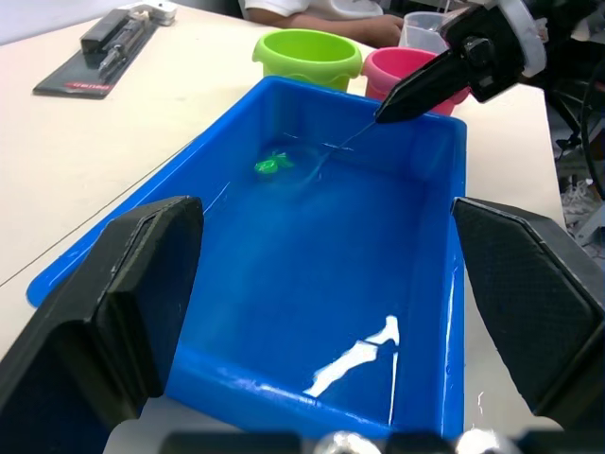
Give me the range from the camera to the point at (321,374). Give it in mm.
213 mm from the camera.
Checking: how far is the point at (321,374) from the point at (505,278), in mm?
~160 mm
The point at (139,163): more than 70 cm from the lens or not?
Nope.
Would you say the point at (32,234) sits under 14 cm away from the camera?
Nope.
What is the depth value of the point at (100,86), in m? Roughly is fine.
Around 0.48 m.
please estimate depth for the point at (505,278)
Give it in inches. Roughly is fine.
Around 3 in.
